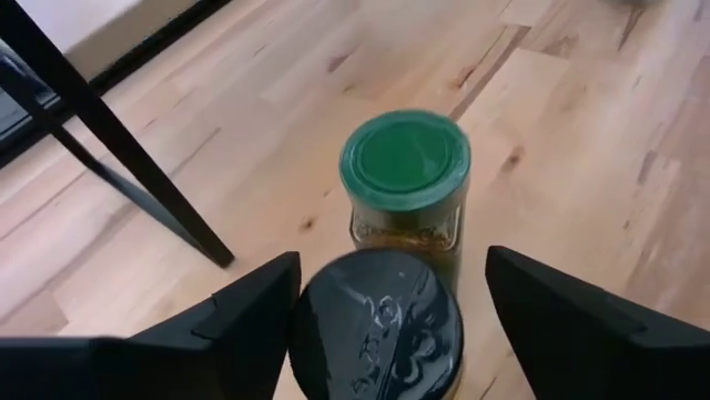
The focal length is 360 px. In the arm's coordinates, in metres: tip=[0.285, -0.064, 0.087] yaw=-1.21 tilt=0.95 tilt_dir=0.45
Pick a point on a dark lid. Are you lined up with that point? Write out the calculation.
Dark lid: pixel (376, 329)
Where the gripper would land, going straight down: (391, 266)
Error right in the picture ~ -0.004 m
Error up in the picture ~ -0.022 m
Picture right, in the arm's axes = (cos(yaw), sin(yaw)) = (cos(-1.21), sin(-1.21)) = (0.353, -0.936)
Picture up, in the arm's axes = (-sin(yaw), cos(yaw)) = (0.936, 0.353)
Move = error right * picture right + error up * picture up = -0.004 * (0.353, -0.936) + (-0.022) * (0.936, 0.353) = (-0.022, -0.004) m
Target = tip + move = (0.285, -0.064) + (-0.022, -0.004) = (0.263, -0.068) m
Distance to move = sqrt((-0.022)**2 + (-0.004)**2) = 0.022 m
Lined up (within 0.02 m)? 0.022 >= 0.02, so no
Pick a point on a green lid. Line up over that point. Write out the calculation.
Green lid: pixel (406, 179)
Where the gripper would land, going straight down: (391, 266)
Error right in the picture ~ 0.007 m
Error up in the picture ~ 0.025 m
Picture right, in the arm's axes = (cos(yaw), sin(yaw)) = (cos(-1.21), sin(-1.21)) = (0.353, -0.936)
Picture up, in the arm's axes = (-sin(yaw), cos(yaw)) = (0.936, 0.353)
Move = error right * picture right + error up * picture up = 0.007 * (0.353, -0.936) + 0.025 * (0.936, 0.353) = (0.026, 0.002) m
Target = tip + move = (0.285, -0.064) + (0.026, 0.002) = (0.311, -0.062) m
Distance to move = sqrt(0.026**2 + 0.002**2) = 0.026 m
Lined up to begin with (within 0.02 m)? 0.026 >= 0.02, so no
